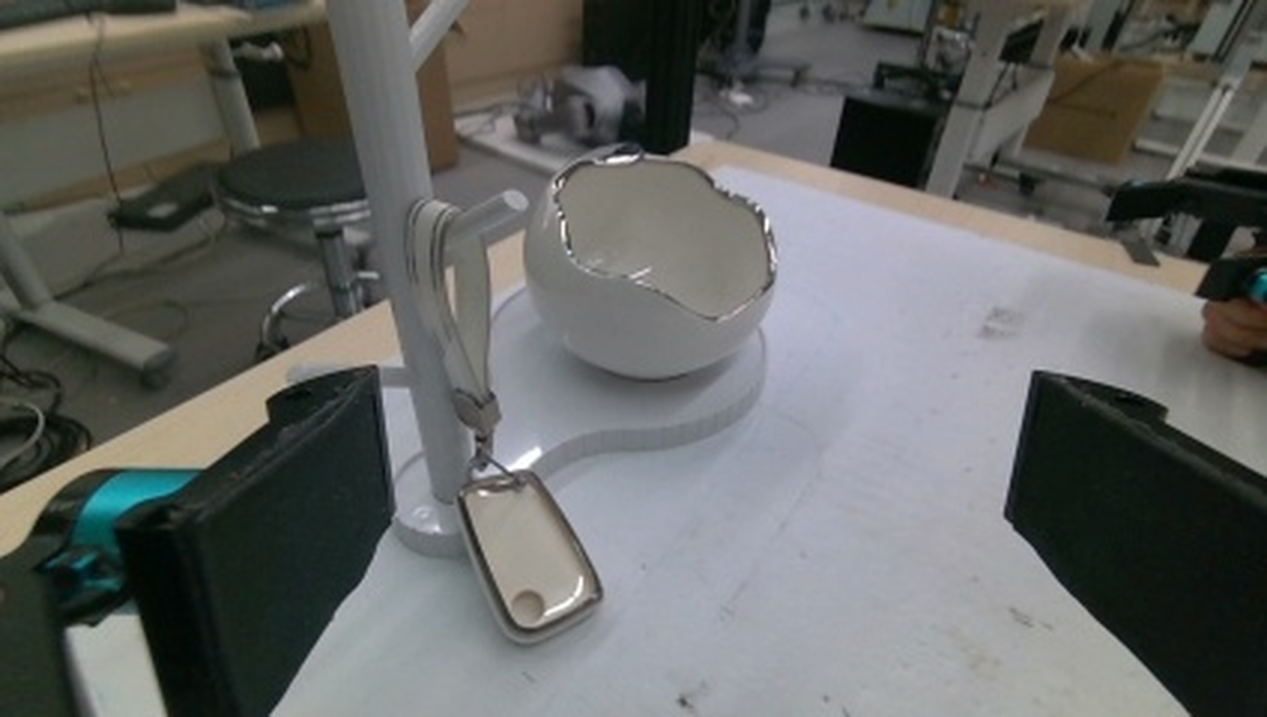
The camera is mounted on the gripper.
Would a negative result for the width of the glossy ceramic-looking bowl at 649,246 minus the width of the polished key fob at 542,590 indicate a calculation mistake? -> Yes.
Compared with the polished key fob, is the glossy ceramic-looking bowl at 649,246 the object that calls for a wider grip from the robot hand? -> Yes.
